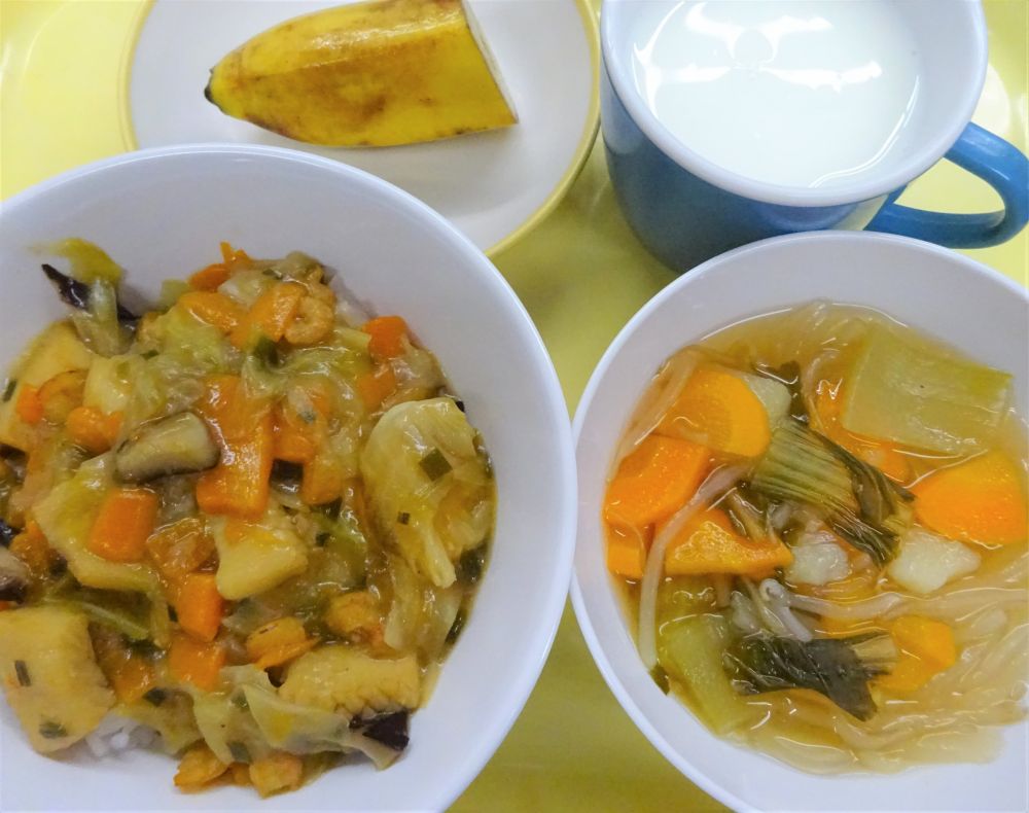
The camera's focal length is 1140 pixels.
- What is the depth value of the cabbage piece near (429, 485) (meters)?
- 0.256 meters
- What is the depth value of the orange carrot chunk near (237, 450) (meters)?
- 0.255 meters
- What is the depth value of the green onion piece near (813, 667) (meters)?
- 0.291 meters
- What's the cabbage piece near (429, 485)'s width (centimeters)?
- 2.7 centimeters
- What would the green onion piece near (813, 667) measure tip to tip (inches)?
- 1.6 inches
